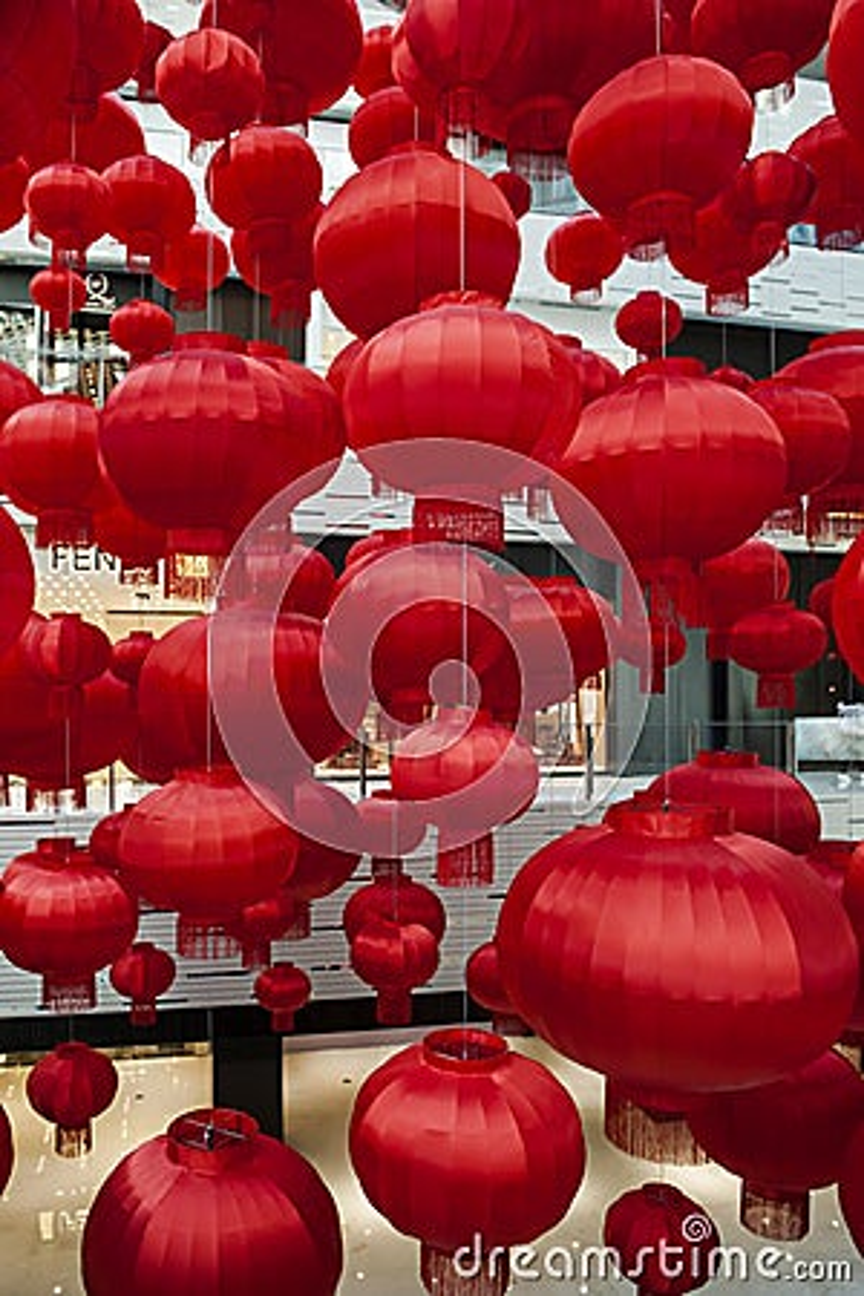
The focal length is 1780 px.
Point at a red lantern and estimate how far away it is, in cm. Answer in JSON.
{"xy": [681, 468], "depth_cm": 344.9}
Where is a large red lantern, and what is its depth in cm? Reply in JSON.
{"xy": [413, 240], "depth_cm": 363.7}
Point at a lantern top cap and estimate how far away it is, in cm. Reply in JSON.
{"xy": [465, 1049], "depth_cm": 412.9}
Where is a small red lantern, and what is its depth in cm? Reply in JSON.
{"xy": [211, 84], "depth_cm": 418.1}
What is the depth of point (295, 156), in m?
4.393
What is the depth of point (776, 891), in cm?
321.9
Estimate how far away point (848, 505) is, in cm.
435.2
